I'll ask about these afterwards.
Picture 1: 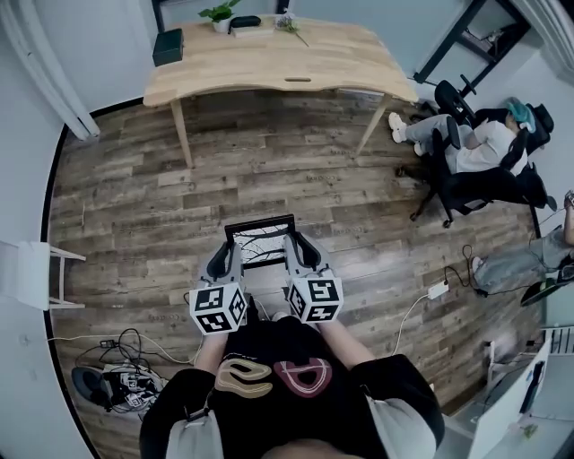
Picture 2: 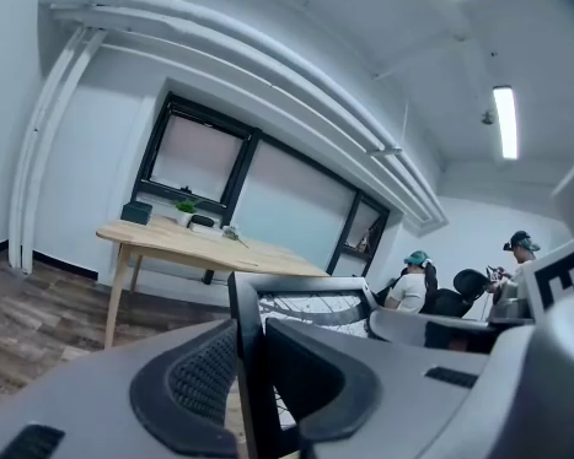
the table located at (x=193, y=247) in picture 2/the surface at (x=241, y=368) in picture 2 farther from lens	the table located at (x=193, y=247) in picture 2
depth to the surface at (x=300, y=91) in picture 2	125.9 cm
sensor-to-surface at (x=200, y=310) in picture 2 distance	144.2 cm
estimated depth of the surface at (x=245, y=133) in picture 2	167.0 cm
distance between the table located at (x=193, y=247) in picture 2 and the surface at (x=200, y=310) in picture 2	95.6 cm
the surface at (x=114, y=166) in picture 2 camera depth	94.8 cm
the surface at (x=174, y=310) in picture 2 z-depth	125.8 cm
